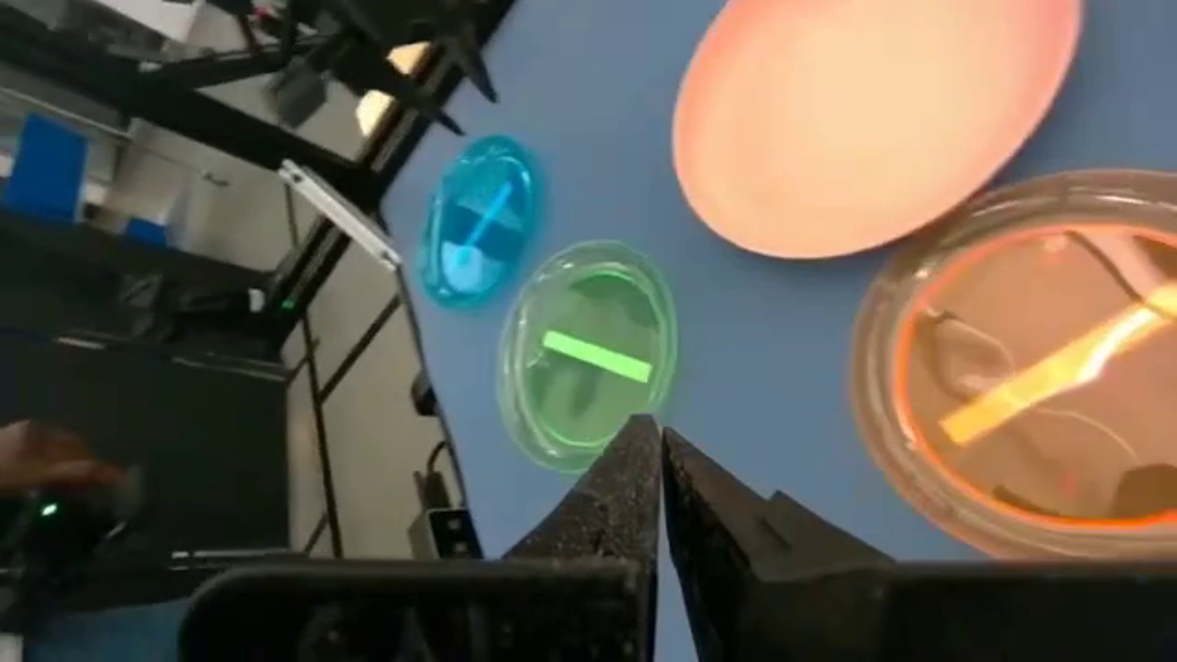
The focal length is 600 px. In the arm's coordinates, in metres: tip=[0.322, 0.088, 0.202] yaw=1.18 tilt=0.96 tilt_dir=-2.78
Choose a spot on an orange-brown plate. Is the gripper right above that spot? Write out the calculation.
Orange-brown plate: at (1030, 368)
Going straight down, the gripper lands at: (956, 475)
Error right in the picture ≈ 0.032 m
Error up in the picture ≈ 0.041 m
Picture right, in the arm's axes = (cos(yaw), sin(yaw)) = (cos(1.18), sin(1.18)) = (0.381, 0.925)
Picture up, in the arm's axes = (-sin(yaw), cos(yaw)) = (-0.925, 0.381)
Move = error right × picture right + error up × picture up = 0.032 × (0.381, 0.925) + 0.041 × (-0.925, 0.381) = (-0.026, 0.045) m
Goal = tip + move = (0.322, 0.088) + (-0.026, 0.045) = (0.296, 0.133) m
Length of the move = √((-0.026)² + 0.045²) = 0.052 m
Lined up (within 0.02 m)? 0.052 ≥ 0.02, so no
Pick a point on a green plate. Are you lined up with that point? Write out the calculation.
Green plate: at (589, 353)
Going straight down, the gripper lands at: (956, 475)
Error right in the picture ≈ -0.209 m
Error up in the picture ≈ 0.088 m
Picture right, in the arm's axes = (cos(yaw), sin(yaw)) = (cos(1.18), sin(1.18)) = (0.381, 0.925)
Picture up, in the arm's axes = (-sin(yaw), cos(yaw)) = (-0.925, 0.381)
Move = error right × picture right + error up × picture up = -0.209 × (0.381, 0.925) + 0.088 × (-0.925, 0.381) = (-0.161, -0.160) m
Goal = tip + move = (0.322, 0.088) + (-0.161, -0.160) = (0.161, -0.072) m
Length of the move = √((-0.161)² + (-0.160)²) = 0.227 m
Lined up (within 0.02 m)? 0.227 ≥ 0.02, so no
